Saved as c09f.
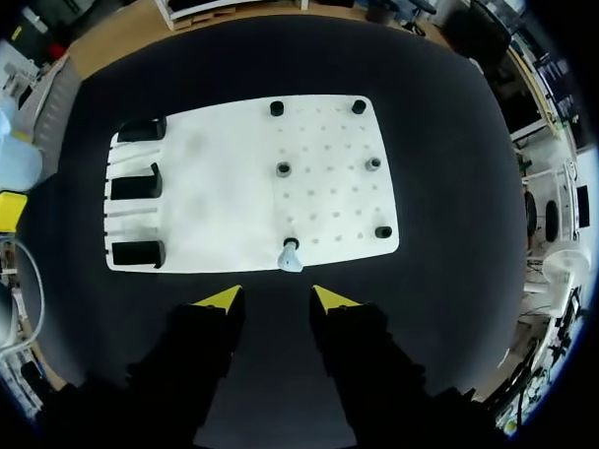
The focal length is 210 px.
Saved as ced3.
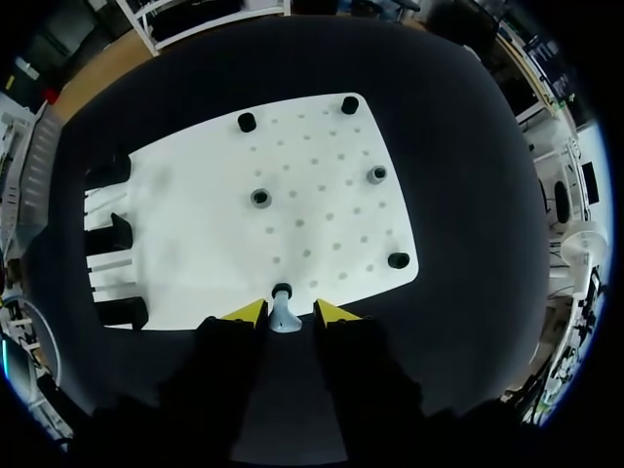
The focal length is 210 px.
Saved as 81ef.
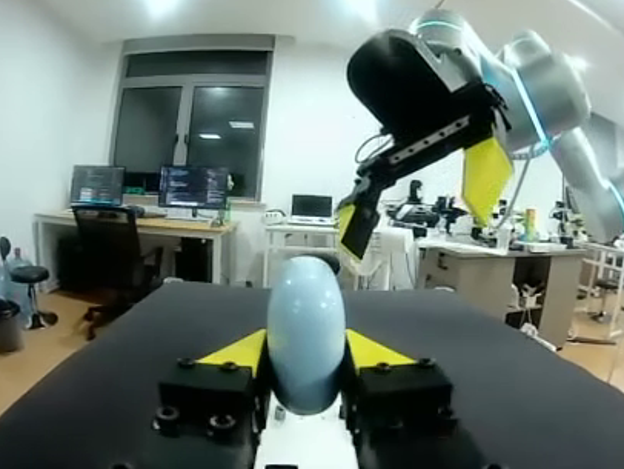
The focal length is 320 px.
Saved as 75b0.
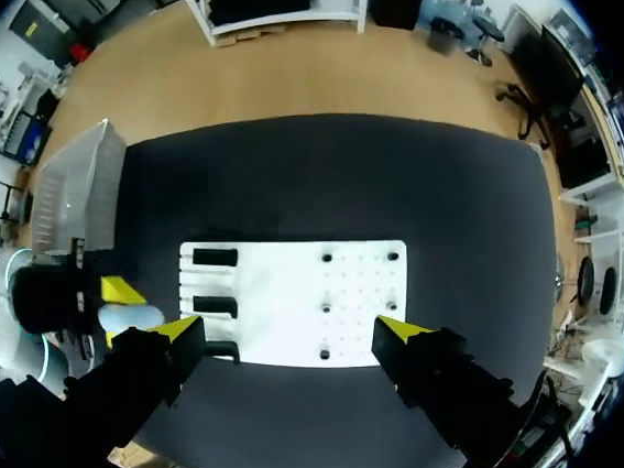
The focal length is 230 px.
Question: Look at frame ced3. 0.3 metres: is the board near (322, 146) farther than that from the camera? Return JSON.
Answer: {"value": false}

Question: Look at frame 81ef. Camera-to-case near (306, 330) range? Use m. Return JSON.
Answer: {"value_m": 0.096}

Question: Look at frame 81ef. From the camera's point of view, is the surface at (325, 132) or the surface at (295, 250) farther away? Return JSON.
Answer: {"value": "surface at (325, 132)"}

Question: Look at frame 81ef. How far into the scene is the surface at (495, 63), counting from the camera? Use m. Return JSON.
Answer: {"value_m": 0.301}

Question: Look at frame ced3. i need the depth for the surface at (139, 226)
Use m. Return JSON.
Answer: {"value_m": 0.130}

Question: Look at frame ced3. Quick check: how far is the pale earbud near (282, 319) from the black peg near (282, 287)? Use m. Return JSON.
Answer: {"value_m": 0.036}

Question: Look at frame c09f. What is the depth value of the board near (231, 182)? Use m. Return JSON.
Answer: {"value_m": 0.167}

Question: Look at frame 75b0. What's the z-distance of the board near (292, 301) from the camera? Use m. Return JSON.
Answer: {"value_m": 0.271}

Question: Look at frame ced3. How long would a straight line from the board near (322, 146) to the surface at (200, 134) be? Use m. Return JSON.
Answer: {"value_m": 0.097}

